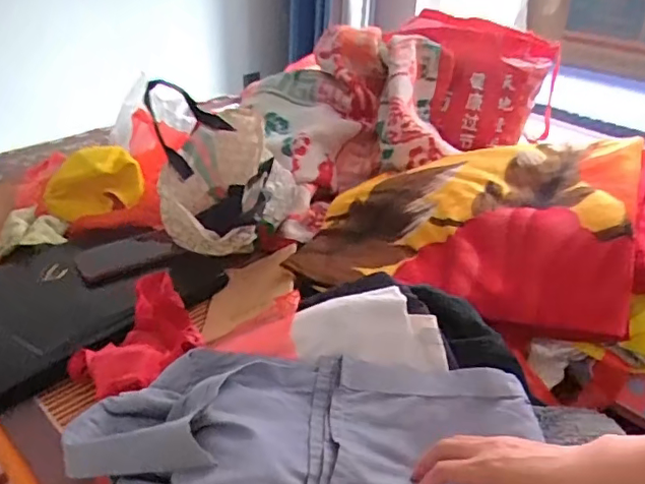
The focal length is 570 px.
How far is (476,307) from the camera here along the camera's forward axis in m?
0.690

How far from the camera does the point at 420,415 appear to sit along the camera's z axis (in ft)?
1.771

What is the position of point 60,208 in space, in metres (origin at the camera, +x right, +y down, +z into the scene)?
(-0.453, -0.057, 0.978)

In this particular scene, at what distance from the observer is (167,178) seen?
865 millimetres

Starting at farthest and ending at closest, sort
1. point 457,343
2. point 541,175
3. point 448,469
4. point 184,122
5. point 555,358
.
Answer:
point 184,122 > point 541,175 > point 555,358 > point 457,343 > point 448,469

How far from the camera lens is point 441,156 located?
40.70 inches

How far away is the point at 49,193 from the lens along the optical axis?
96.8 centimetres

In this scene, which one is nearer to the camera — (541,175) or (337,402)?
(337,402)

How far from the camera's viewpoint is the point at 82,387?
677 millimetres

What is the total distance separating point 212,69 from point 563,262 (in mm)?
2203

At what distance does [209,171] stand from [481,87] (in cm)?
60.1

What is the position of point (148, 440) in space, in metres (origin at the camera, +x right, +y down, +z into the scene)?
(-0.136, 0.155, 0.442)

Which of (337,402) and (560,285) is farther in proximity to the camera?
(560,285)

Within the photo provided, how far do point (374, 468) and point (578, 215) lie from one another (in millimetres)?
414

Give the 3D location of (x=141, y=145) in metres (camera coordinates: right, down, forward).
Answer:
(-0.345, -0.183, 1.080)

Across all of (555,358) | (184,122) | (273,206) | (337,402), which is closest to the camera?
(337,402)

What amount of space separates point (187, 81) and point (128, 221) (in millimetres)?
2015

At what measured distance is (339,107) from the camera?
1.180 m

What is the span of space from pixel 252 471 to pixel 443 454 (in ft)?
0.522

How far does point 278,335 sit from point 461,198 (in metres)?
0.396

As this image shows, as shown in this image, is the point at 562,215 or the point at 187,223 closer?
the point at 562,215

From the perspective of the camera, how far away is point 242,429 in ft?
1.506

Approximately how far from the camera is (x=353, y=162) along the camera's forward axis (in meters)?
1.110
